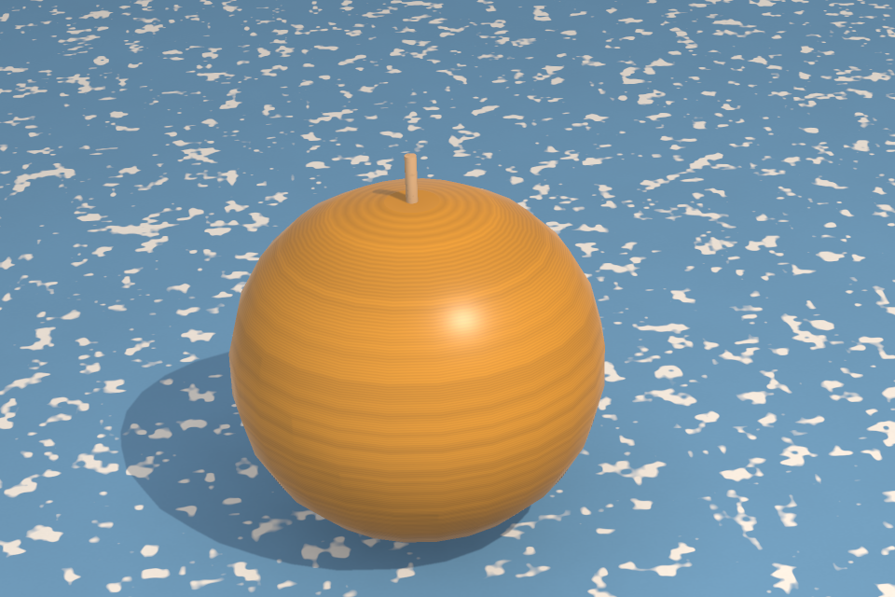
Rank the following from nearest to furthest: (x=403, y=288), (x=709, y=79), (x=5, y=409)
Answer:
1. (x=403, y=288)
2. (x=5, y=409)
3. (x=709, y=79)

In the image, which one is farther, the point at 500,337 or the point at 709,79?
the point at 709,79

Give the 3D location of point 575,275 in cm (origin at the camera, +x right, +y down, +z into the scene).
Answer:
(2.7, -0.5, 40.9)

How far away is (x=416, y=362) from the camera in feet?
1.257

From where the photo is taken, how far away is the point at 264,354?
0.397 metres

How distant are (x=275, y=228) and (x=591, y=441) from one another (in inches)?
5.83

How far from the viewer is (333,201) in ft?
1.363

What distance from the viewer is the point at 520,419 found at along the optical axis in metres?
0.391

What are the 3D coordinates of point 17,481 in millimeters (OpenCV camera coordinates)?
(-99, 42, 452)

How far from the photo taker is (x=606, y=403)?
1.565ft

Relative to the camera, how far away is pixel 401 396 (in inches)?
15.10

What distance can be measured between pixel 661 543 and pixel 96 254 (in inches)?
8.23

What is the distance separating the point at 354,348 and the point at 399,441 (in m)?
0.020

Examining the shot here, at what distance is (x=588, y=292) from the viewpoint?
413 mm

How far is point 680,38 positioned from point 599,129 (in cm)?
9.0

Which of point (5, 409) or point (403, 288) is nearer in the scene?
point (403, 288)

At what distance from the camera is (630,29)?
0.715 m

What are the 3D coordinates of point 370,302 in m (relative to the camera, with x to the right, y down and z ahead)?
(-0.015, 0.001, 0.386)

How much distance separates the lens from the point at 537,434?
0.394 m

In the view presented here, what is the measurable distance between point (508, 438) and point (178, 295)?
0.555 ft

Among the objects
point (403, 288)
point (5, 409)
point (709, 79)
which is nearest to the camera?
point (403, 288)

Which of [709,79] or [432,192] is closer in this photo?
[432,192]
